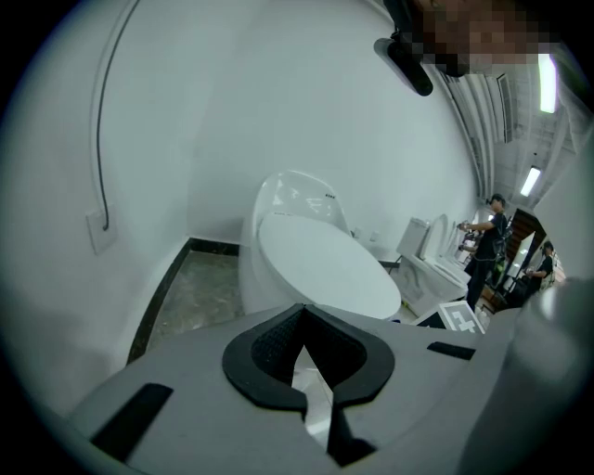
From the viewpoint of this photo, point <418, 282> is thirty-nine inches away.
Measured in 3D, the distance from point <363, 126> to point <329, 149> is fourteen inches.
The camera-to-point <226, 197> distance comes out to thirty inches.
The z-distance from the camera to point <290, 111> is twenty-six inches.
